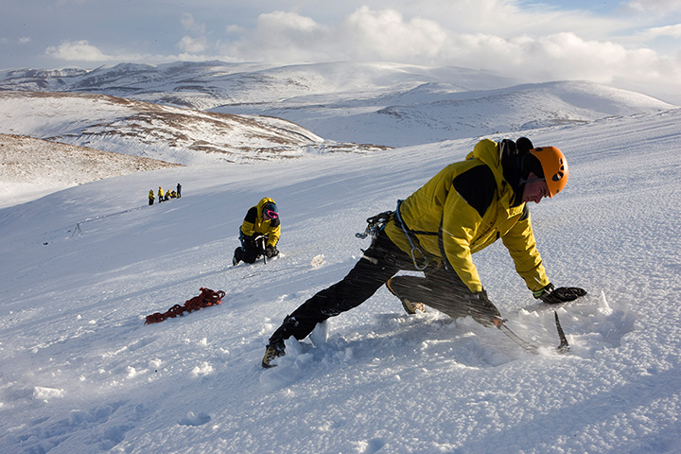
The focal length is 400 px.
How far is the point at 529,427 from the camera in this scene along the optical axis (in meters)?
1.61

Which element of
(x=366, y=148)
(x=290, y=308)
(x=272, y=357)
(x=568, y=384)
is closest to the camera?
(x=568, y=384)

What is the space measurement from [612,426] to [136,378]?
290 centimetres

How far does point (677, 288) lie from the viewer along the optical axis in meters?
2.48

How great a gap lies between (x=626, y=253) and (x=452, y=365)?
2.04 m

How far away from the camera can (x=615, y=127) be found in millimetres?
13828

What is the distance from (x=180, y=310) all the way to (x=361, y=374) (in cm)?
286

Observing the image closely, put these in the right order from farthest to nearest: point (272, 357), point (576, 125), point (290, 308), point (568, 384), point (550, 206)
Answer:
point (576, 125) → point (550, 206) → point (290, 308) → point (272, 357) → point (568, 384)

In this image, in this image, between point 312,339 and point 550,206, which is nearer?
point 312,339

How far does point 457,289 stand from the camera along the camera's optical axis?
2459 millimetres

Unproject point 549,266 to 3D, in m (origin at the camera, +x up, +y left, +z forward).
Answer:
(-0.34, -1.81, 3.47)

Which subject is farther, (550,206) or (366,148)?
(366,148)

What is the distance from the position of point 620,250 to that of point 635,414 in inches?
87.0

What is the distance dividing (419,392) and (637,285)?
1767 millimetres

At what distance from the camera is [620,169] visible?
6.95 metres

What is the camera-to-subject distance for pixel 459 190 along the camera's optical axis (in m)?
2.25

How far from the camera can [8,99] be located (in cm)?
6341

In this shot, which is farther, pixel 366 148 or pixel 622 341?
pixel 366 148

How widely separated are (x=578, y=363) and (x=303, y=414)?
1.41m

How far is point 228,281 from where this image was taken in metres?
5.75

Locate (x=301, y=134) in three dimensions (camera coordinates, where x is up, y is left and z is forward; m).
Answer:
(15.51, 6.60, 67.06)

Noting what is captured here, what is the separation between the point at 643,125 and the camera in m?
12.6

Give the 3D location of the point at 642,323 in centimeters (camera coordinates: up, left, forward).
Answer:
(-54, -168, 222)
